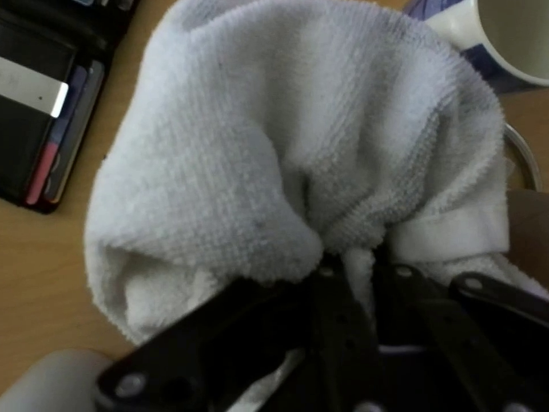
farther from lens, point (540, 122) or point (452, 229):
point (540, 122)
point (516, 394) camera depth:
7.3 cm
straight-line distance point (424, 94) to point (73, 310):
24.1 cm
depth diff point (73, 310) - point (502, 268):
13.0 cm
point (424, 94) camera distance:
12.2 cm
